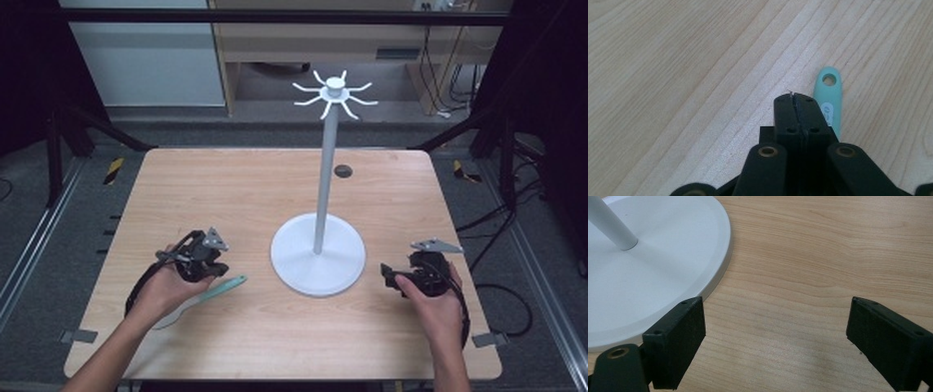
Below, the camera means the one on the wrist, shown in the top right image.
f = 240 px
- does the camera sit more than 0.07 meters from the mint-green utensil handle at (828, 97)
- yep
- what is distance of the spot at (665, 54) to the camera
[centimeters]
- about 15.7 centimeters
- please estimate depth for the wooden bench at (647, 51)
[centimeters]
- about 15.9 centimeters
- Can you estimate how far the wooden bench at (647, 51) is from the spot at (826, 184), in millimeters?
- about 141 millimeters
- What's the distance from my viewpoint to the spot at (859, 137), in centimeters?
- about 13.2 centimeters
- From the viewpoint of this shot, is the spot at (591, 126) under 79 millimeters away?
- nope
